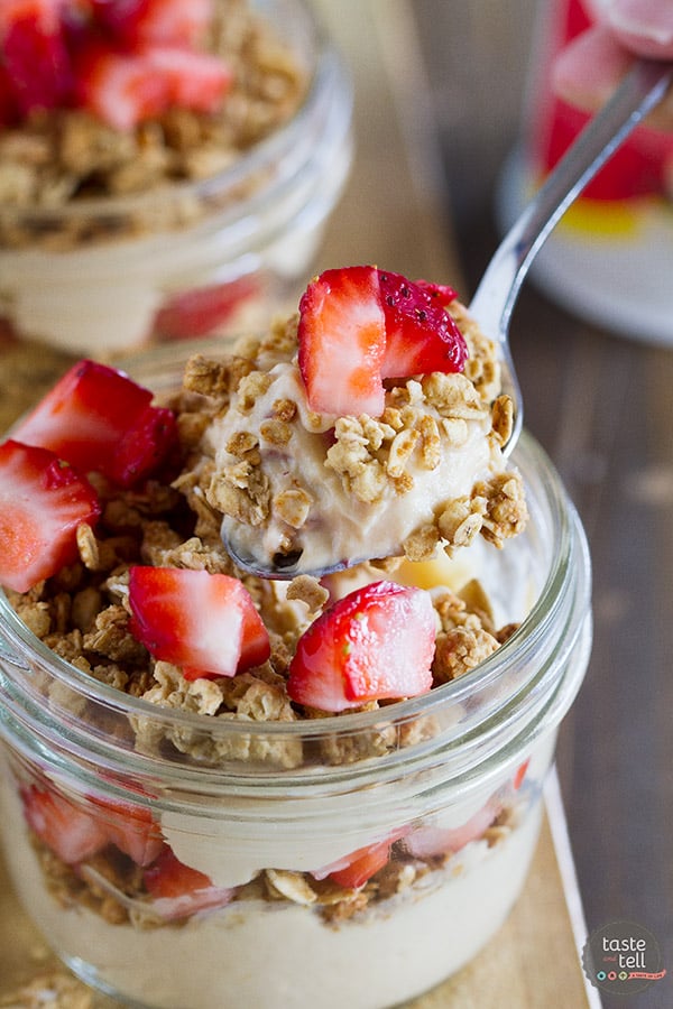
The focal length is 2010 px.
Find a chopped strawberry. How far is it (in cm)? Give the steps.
Pixel: (372, 336)
Edge pixels: (298, 361), (453, 296)
Apparent size = sqrt((453 - 298)^2 + (361 - 296)^2) = 168 px
Real size: about 2.4 cm
Distance from the camera = focal length * real size / apparent size = 2010 * 2.4 / 168 = 28.7 cm
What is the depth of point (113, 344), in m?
0.408
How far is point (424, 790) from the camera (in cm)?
28.4
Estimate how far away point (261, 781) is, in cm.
27.6
